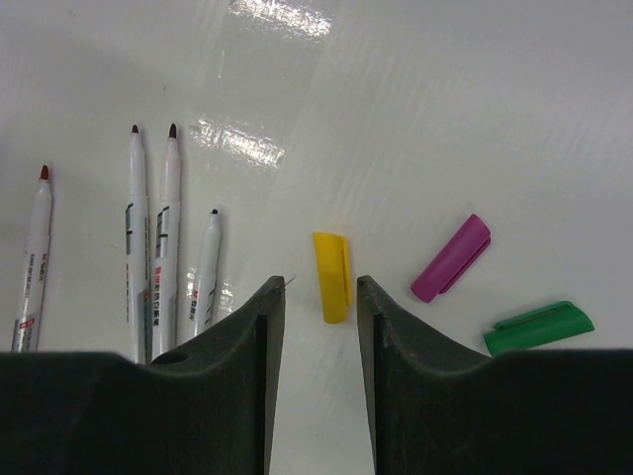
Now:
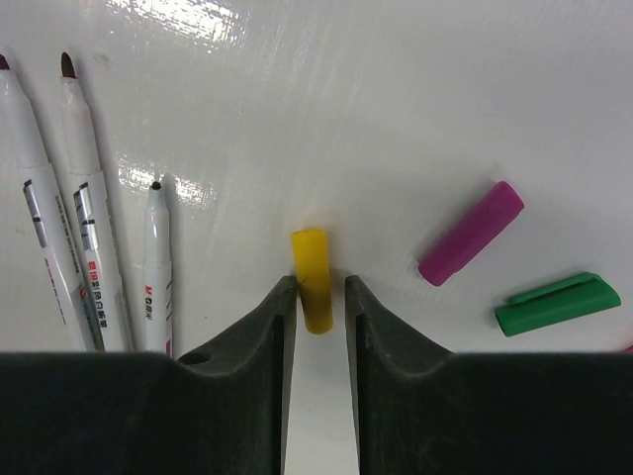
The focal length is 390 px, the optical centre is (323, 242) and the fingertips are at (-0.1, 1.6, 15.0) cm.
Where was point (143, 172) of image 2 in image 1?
[208, 203]
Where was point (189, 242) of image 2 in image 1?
[233, 258]
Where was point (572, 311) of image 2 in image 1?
[550, 333]
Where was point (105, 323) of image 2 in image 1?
[157, 321]
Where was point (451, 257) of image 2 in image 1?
[438, 278]
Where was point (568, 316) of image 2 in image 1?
[548, 338]
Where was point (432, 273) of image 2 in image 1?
[422, 290]
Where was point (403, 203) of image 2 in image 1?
[396, 233]
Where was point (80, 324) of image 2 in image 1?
[138, 322]
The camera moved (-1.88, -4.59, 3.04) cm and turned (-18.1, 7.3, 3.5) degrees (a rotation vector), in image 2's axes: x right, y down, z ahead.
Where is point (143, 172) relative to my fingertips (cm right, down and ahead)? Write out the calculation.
Same point in image 1: (208, 203)
Lens distortion: small
With the camera's turn undone = (208, 203) rotated by (18.1, -7.3, -3.5) degrees = (132, 74)
Disparity in y = 74 − 172 = -98 px
Pixels from centre = 74 − 242 = -168 px
Depth = (focal length × move down − pixels from centre × move ahead) ÷ disparity = (390 × (-4.59) − (-168) × 3.04) ÷ (-98) = (-1790.1 − (-510.72)) ÷ (-98) = -1279.38 ÷ (-98) = 13.1 cm
Right of the camera = (x − centre x) × depth ÷ focal length = (143 − 323) × 13.1 ÷ 390 = -6.0 cm
Down from the camera = (y − centre y) × depth ÷ focal length = (172 − 242) × 13.1 ÷ 390 = -2.4 cm
Offset = (right, down, depth) − fingertips = (-6.0, -2.4, 13.1) − (-0.1, 1.6, 15.0) = (-5.9, -4.0, -1.9) cm
Between the fingers? no
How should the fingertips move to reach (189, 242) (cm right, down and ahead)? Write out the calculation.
Same point in image 1: (233, 258)
Lens distortion: small
With the camera's turn undone = (233, 258) rotated by (18.1, -7.3, -3.5) degrees = (171, 138)
Disparity in y = 138 − 242 = -104 px
Pixels from centre = 138 − 242 = -104 px
Depth = (focal length × move down − pixels from centre × move ahead) ÷ disparity = (390 × (-4.59) − (-104) × 3.04) ÷ (-104) = (-1790.1 − (-316.16)) ÷ (-104) = -1473.94 ÷ (-104) = 14.2 cm
Right of the camera = (x − centre x) × depth ÷ focal length = (189 − 323) × 14.2 ÷ 390 = -4.9 cm
Down from the camera = (y − centre y) × depth ÷ focal length = (242 − 242) × 14.2 ÷ 390 = 0.0 cm
Offset = (right, down, depth) − fingertips = (-4.9, 0.0, 14.2) − (-0.1, 1.6, 15.0) = (-4.8, -1.6, -0.8) cm
Between the fingers? maybe
